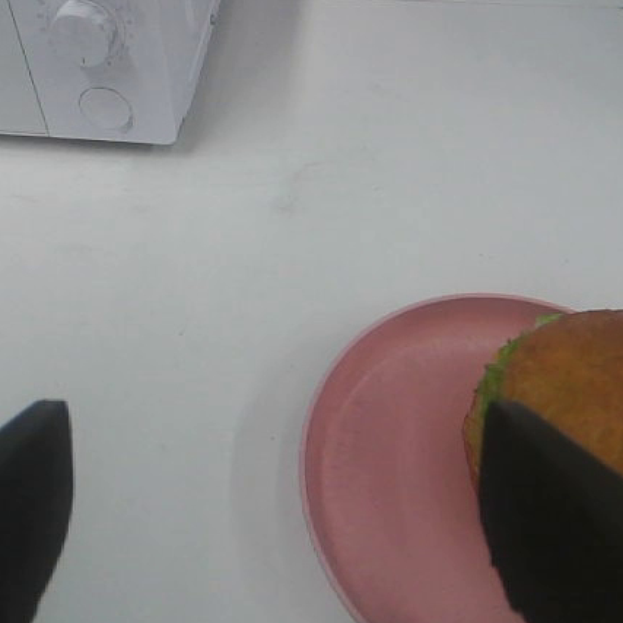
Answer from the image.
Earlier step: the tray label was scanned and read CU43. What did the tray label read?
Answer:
CU43
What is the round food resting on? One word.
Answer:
Plate
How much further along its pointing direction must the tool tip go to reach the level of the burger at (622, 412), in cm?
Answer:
14.9
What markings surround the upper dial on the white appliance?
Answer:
Small tick marks
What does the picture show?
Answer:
A gripper's dark fingers are over a white surface with a burger on a pink plate and part of a white appliance with a dial.
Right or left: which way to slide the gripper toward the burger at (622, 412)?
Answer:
right
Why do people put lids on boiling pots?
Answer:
A lid traps heat so the water boils faster.
